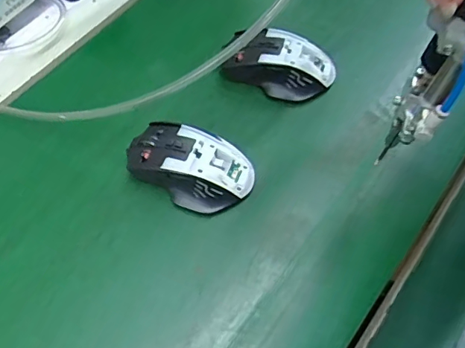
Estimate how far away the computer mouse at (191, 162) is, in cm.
43.8
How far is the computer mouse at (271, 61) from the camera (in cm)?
49.9
